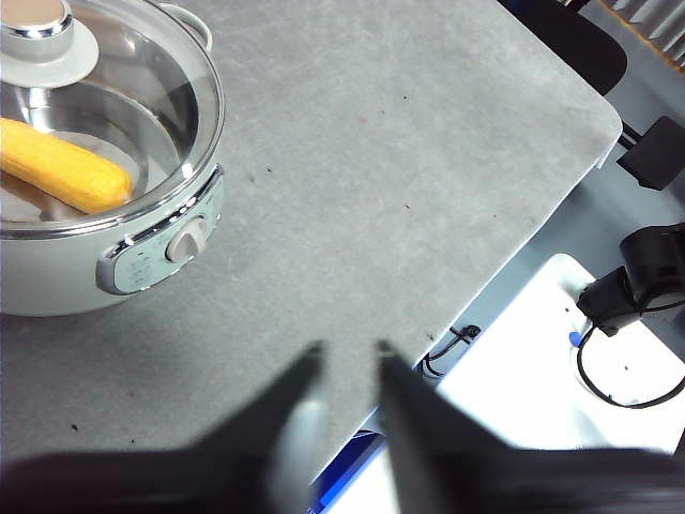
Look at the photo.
The knob at [186, 245] has a width of 3.5 centimetres.
Ranking the knob at [186, 245] and the lid at [124, 86] by depth, the farther comes out as the lid.
